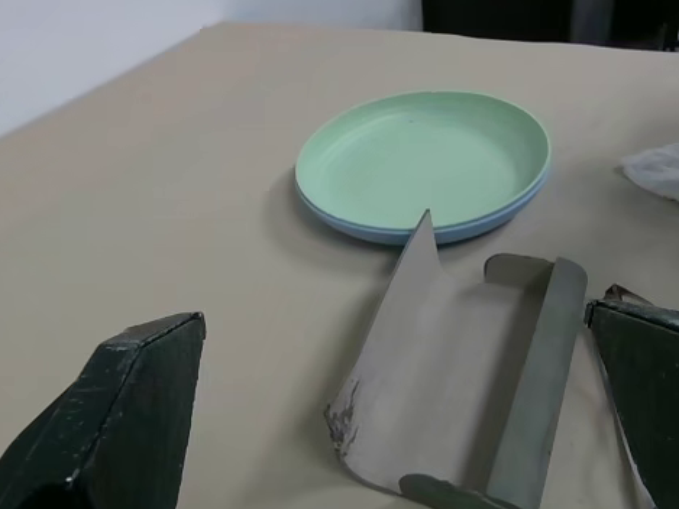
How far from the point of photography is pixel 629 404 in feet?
0.299

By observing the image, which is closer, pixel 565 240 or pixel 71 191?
pixel 565 240

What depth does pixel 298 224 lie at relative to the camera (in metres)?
0.423

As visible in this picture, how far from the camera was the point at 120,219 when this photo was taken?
45.5cm

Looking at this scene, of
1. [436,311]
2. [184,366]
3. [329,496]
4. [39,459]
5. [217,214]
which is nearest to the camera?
[39,459]

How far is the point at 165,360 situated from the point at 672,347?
0.072 metres

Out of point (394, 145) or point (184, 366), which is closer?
point (184, 366)

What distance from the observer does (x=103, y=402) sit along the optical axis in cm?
6.7

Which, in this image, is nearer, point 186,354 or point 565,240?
point 186,354

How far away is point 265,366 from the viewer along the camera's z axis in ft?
1.070

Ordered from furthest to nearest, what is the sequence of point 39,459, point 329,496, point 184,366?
point 329,496
point 184,366
point 39,459

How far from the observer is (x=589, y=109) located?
0.494 m

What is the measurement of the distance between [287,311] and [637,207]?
0.807 feet

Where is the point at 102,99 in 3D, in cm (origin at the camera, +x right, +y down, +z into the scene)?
(-27.1, -17.8, 65.2)

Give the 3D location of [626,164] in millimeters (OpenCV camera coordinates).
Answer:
(213, -67, 422)

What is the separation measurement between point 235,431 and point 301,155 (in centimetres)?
23.1

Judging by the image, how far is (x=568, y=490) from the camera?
0.245 metres

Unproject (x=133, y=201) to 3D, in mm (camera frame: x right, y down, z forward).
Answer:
(-170, -44, 472)

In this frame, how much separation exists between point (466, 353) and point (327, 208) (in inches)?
5.99

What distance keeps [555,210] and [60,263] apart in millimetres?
358

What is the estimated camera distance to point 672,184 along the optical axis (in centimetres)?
39.5

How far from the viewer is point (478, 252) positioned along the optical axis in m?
0.376

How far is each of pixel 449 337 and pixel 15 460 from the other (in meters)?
0.285
